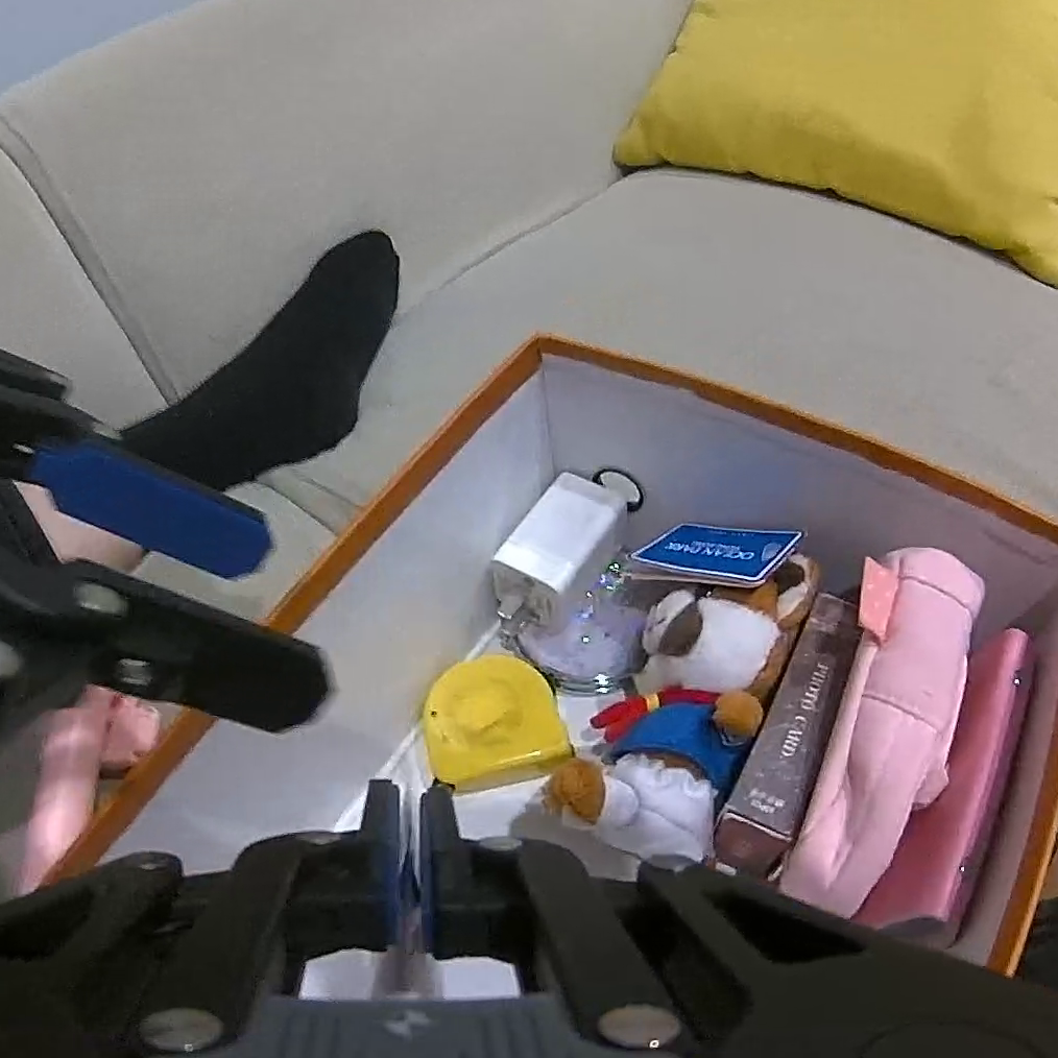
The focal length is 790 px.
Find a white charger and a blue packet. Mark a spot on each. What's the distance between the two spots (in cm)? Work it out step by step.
White charger: at (568, 538), depth ~ 30.4 cm
Blue packet: at (695, 552), depth ~ 27.3 cm
Offset in the image plane ~ 4.2 cm
Depth offset = 30.4 - 27.3 = 3.1 cm
Distance = sqrt(offset in the image plane**2 + depth offset**2) = sqrt(4.2**2 + 3.1**2) = 5.2 cm
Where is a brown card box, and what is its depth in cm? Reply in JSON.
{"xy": [765, 811], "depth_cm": 22.3}
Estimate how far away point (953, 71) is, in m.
0.425
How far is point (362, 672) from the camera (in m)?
0.270
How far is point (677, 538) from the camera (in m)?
0.285
